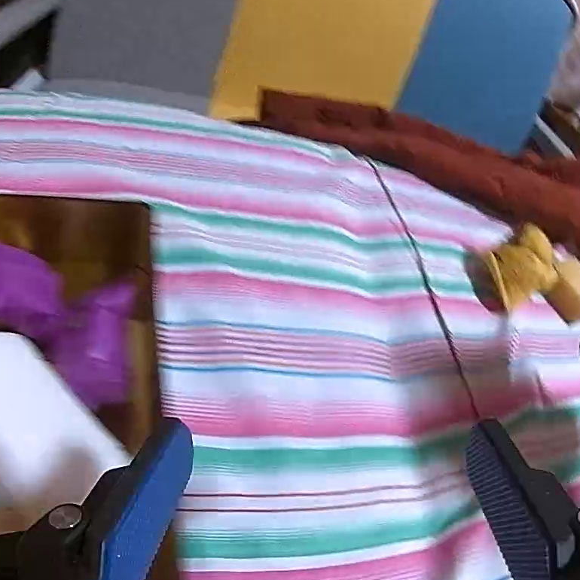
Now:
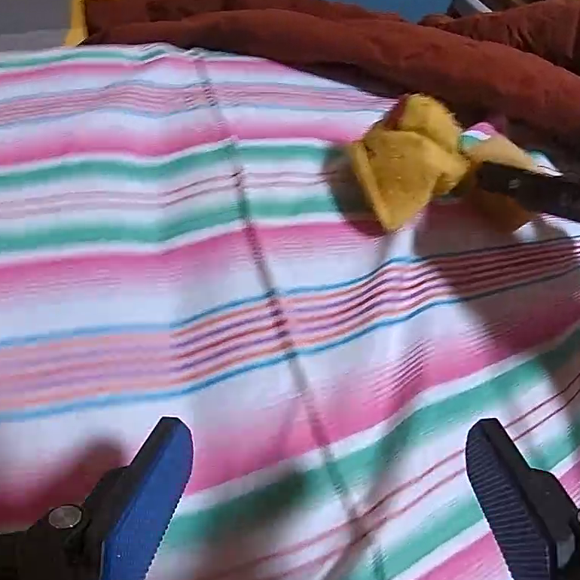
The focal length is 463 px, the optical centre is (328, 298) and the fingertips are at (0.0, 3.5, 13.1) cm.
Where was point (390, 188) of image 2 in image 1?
[511, 283]
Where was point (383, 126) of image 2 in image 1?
[509, 243]
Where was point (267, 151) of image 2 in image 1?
[429, 246]
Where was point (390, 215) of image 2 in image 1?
[509, 300]
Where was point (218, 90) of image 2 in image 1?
[394, 196]
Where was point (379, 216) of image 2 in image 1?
[503, 300]
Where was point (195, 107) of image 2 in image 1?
[381, 205]
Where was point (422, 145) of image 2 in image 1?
[532, 259]
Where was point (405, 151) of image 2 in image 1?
[521, 261]
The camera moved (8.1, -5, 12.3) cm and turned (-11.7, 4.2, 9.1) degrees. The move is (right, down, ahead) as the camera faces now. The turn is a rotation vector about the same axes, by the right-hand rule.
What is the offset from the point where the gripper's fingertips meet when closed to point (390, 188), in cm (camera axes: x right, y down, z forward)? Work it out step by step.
Same point in image 1: (511, 283)
Lens distortion: too large to triangulate
Estimated depth ~ 22.8 cm
Right of the camera ~ 3.1 cm
Down from the camera ~ -5.6 cm
From the fingertips = (right, down, depth) - fingertips = (3.1, -5.6, 22.8) - (0.0, 3.5, 13.1) = (3.1, -9.1, 9.7) cm
Between the fingers? no
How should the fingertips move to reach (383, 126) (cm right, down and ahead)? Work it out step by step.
Same point in image 1: (509, 243)
Lens distortion: too large to triangulate
Estimated depth ~ 23.7 cm
Right of the camera ~ 3.0 cm
Down from the camera ~ -9.2 cm
From the fingertips = (right, down, depth) - fingertips = (3.0, -9.2, 23.7) - (0.0, 3.5, 13.1) = (3.0, -12.7, 10.6) cm
Between the fingers? no
